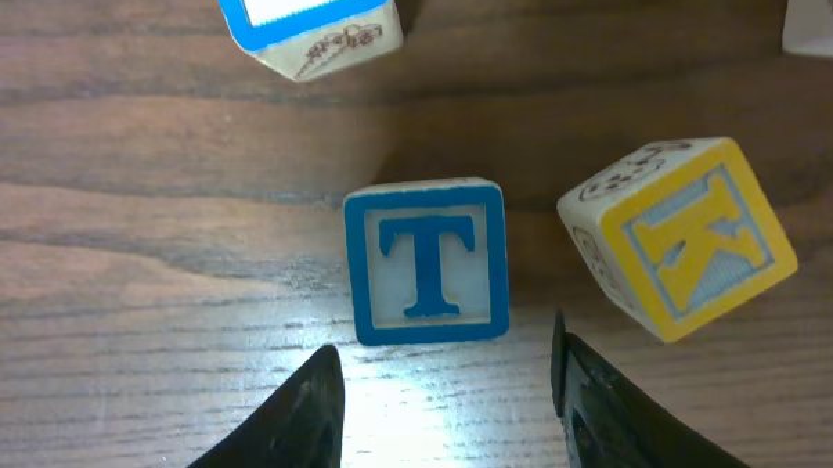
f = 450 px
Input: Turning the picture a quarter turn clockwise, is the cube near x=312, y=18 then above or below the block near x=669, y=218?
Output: above
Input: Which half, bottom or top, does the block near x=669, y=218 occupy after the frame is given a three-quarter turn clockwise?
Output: top
